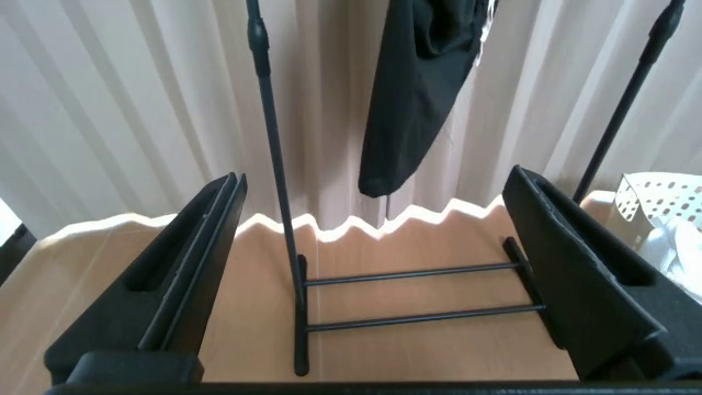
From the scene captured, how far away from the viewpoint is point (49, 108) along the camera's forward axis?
108.6 centimetres

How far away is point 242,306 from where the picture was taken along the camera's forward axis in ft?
3.844

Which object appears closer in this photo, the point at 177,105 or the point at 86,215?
the point at 177,105

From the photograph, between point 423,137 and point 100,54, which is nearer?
point 423,137

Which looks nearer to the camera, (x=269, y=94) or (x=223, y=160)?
(x=269, y=94)

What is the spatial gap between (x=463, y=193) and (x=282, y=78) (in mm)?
831

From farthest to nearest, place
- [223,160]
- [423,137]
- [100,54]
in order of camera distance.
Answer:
1. [223,160]
2. [100,54]
3. [423,137]

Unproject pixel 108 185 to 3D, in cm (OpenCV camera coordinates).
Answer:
(-87.2, -4.1, 130.0)

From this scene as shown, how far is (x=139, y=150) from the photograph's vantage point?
120.5 cm

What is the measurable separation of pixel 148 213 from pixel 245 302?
22.18 inches

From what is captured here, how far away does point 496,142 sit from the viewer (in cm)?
125.0

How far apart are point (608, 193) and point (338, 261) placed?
1.152 m

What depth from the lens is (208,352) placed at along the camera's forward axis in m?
1.054

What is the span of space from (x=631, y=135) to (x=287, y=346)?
4.576ft

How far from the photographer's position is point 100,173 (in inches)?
49.64

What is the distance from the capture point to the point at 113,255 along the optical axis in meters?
1.352

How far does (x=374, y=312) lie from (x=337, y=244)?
31.4 cm

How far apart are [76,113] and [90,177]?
0.260 metres

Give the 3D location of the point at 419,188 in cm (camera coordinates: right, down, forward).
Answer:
(27.7, -3.6, 139.2)

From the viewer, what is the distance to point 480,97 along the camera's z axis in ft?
3.864

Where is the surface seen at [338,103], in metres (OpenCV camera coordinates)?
(-0.029, -0.287, 1.103)

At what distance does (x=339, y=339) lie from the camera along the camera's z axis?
3.527ft

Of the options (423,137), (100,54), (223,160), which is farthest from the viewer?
(223,160)
